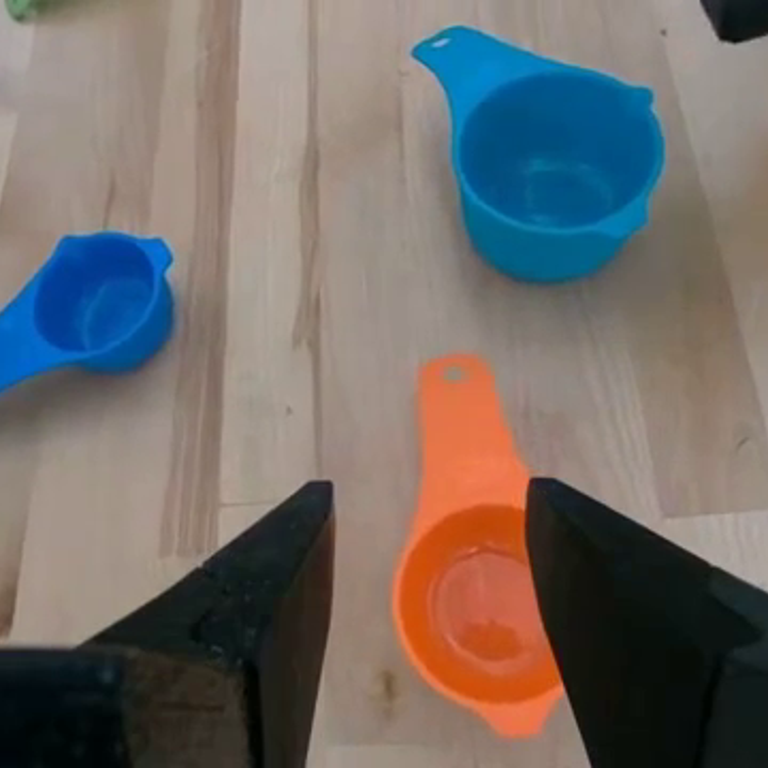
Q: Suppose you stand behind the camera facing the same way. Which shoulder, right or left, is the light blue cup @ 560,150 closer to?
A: right
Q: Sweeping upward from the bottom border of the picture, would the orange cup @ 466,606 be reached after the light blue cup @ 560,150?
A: no
